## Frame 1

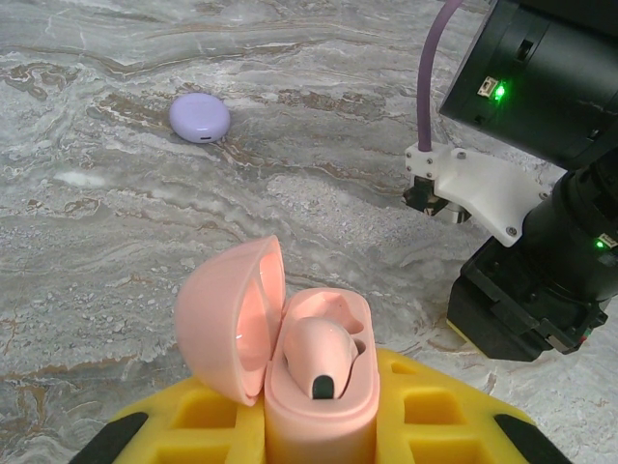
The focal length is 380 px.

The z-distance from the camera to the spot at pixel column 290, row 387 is 6.3cm.
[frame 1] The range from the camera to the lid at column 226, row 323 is 5.9cm.
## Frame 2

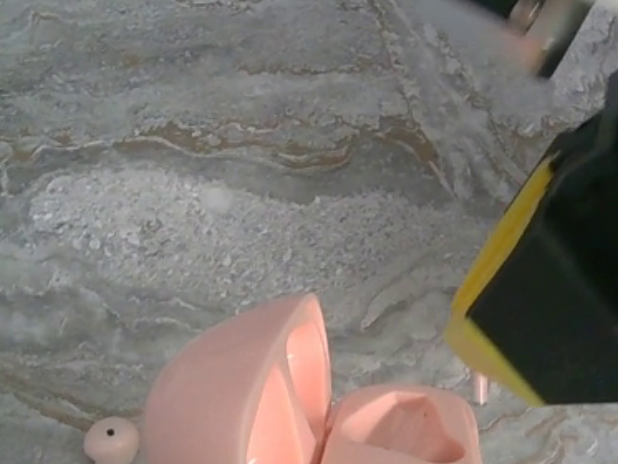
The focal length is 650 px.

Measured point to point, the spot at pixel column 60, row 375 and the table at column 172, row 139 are 10.3cm apart.
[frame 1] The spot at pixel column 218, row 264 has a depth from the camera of 7.4cm.
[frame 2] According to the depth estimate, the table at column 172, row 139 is 26.8cm from the camera.
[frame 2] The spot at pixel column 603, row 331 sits 15.4cm from the camera.
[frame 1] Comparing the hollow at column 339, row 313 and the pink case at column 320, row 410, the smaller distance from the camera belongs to the pink case.
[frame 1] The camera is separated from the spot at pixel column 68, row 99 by 31.2cm.
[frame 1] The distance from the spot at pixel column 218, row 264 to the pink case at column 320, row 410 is 3.3cm.
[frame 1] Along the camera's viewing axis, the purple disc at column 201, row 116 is 30.9cm out.
